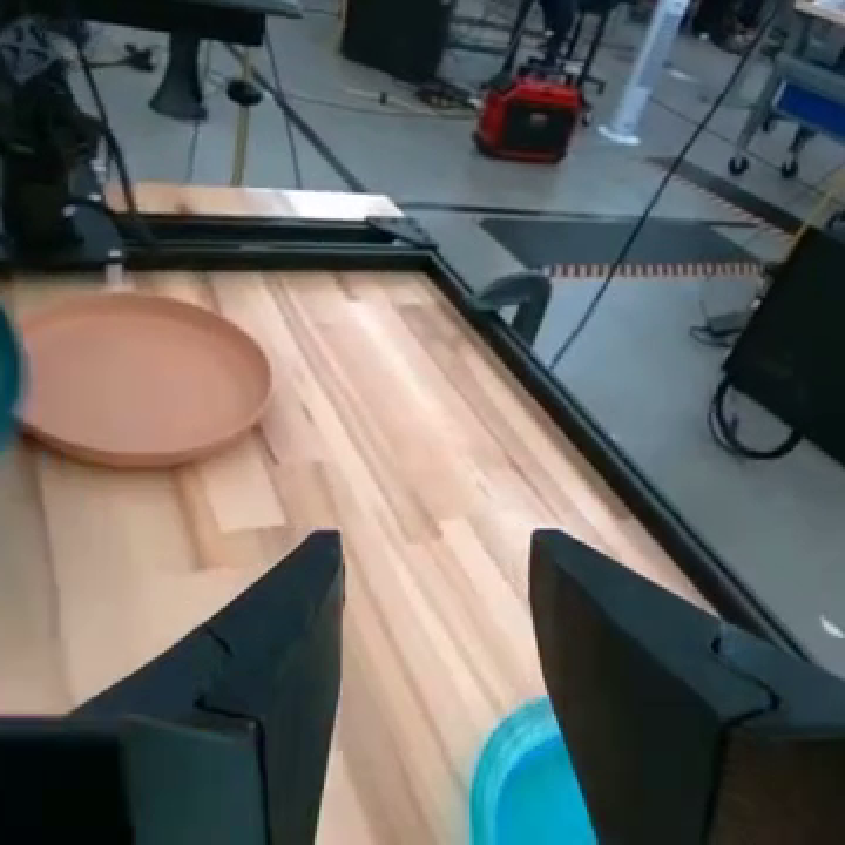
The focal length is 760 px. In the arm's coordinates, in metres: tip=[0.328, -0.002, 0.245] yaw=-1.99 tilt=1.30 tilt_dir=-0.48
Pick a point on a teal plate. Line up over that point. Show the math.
Teal plate: pixel (529, 810)
Spot straight below the gripper: below the picture
Error right in the picture ≈ 0.120 m
Error up in the picture ≈ 0.104 m
Picture right, in the arm's axes = (cos(yaw), sin(yaw)) = (cos(-1.99), sin(-1.99)) = (-0.407, -0.913)
Picture up, in the arm's axes = (-sin(yaw), cos(yaw)) = (0.913, -0.407)
Move = error right * picture right + error up * picture up = 0.120 * (-0.407, -0.913) + 0.104 * (0.913, -0.407) = (0.046, -0.152) m
New position = tip + move = (0.328, -0.002) + (0.046, -0.152) = (0.374, -0.154) m
Length of the move = sqrt(0.046^2 + (-0.152)^2) = 0.159 m
Lined up before moving (within 0.02 m)? 0.159 >= 0.02, so no
